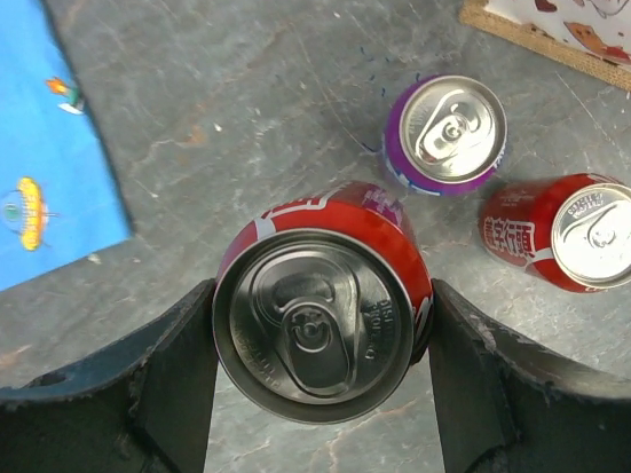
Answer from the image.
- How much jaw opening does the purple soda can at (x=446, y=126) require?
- 2.4 in
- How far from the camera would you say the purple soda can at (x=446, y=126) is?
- 8.9 in
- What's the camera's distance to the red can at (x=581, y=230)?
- 8.9 in
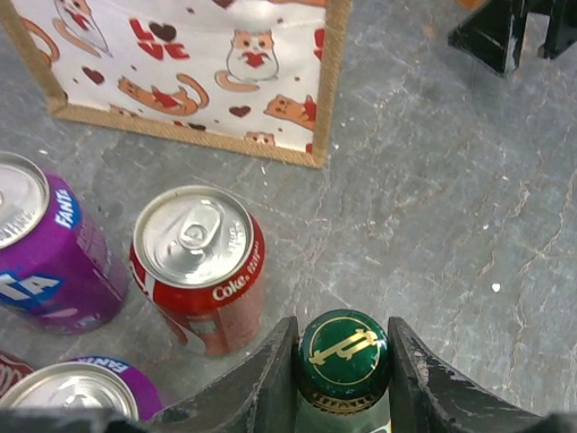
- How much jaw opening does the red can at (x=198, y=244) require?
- 2.3 in
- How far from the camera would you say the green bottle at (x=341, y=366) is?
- 4.5 in
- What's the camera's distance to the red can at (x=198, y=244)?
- 8.1 in
